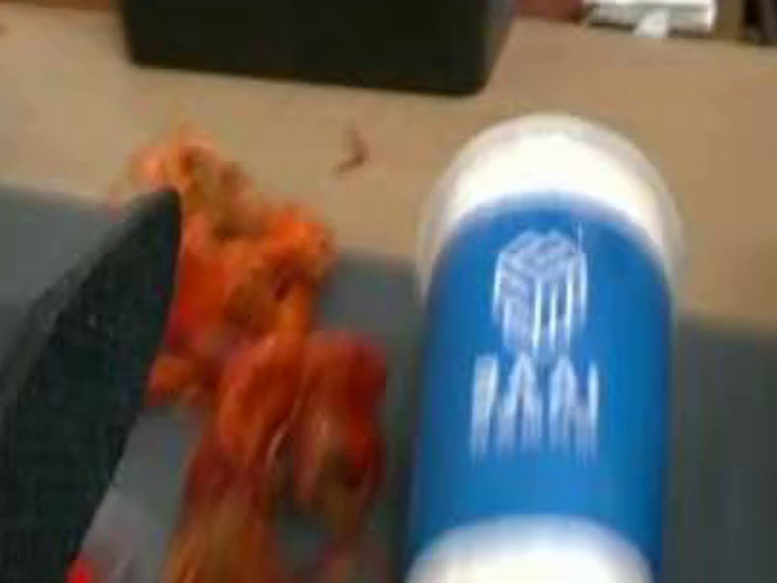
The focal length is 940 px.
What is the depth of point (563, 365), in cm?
25.2
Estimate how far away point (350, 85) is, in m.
0.538
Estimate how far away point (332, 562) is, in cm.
28.8
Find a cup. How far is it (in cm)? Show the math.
Pixel: (540, 386)
Opposite edges: (414, 424), (667, 440)
Apparent size = √((667 − 414)² + (440 − 424)²) = 254 px
Real size ≈ 7.1 cm
Depth = focal length × real size ÷ apparent size = 940 × 7.1 ÷ 254 = 26.3 cm
